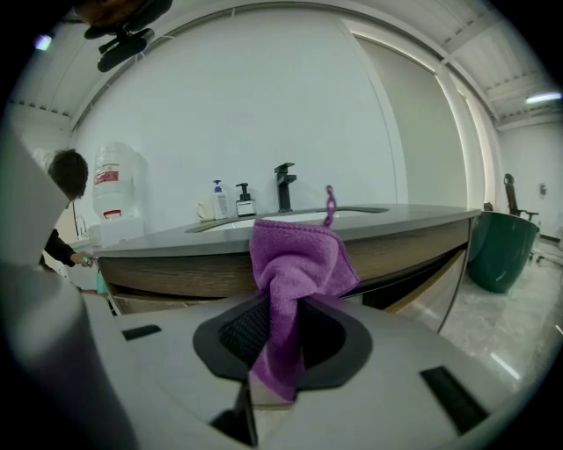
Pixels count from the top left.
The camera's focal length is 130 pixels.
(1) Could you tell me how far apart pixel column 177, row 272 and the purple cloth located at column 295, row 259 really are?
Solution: 5.4 inches
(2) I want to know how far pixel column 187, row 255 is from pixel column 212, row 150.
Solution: 24.9 inches
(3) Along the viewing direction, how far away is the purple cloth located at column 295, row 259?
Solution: 3.9 inches
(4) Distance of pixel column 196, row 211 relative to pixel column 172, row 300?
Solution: 22.2 inches
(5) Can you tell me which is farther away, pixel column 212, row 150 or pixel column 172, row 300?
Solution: pixel column 212, row 150
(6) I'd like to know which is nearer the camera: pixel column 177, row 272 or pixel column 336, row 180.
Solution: pixel column 177, row 272
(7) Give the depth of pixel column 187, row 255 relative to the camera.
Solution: 4.5 inches
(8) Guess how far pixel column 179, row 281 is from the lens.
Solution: 5.0 inches
